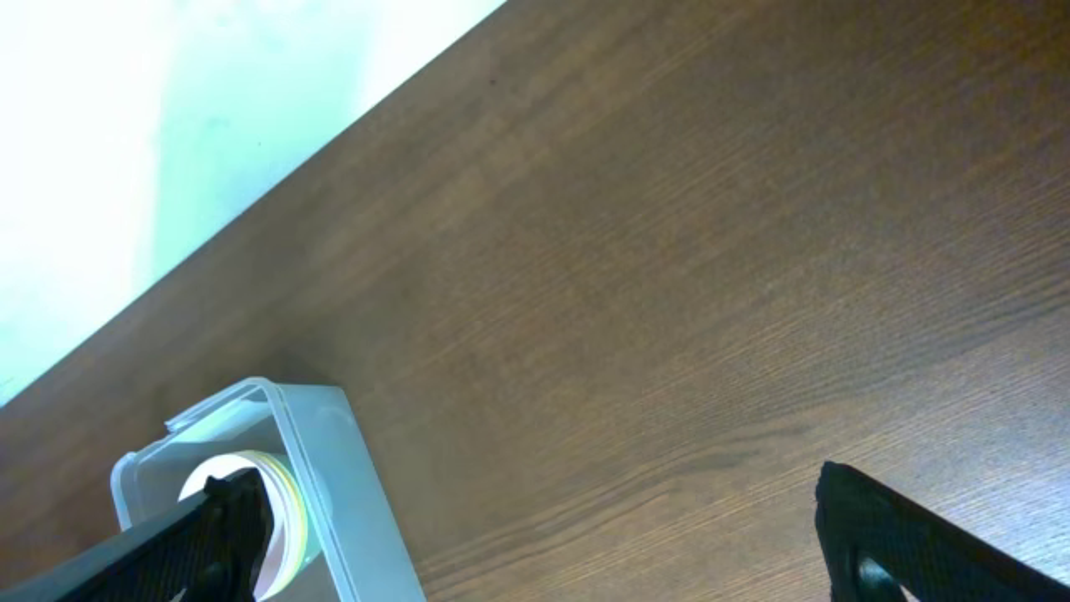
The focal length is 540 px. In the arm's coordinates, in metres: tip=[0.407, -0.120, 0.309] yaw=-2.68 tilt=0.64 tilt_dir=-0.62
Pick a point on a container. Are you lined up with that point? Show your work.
Container: pixel (331, 460)
Spot straight below the gripper: (677, 401)
Error right in the image ≈ -0.257 m
Error up in the image ≈ -0.048 m
Image right, in the arm's axes = (cos(yaw), sin(yaw)) = (cos(-2.68), sin(-2.68)) = (-0.895, -0.445)
Image up, in the arm's axes = (-sin(yaw), cos(yaw)) = (0.445, -0.895)
Move = error right × image right + error up × image up = -0.257 × (-0.895, -0.445) + (-0.048) × (0.445, -0.895) = (0.209, 0.157) m
Goal = tip + move = (0.407, -0.120) + (0.209, 0.157) = (0.616, 0.037) m
Length of the move = √(0.209² + 0.157²) = 0.261 m
Lined up (within 0.02 m)? 0.261 ≥ 0.02, so no
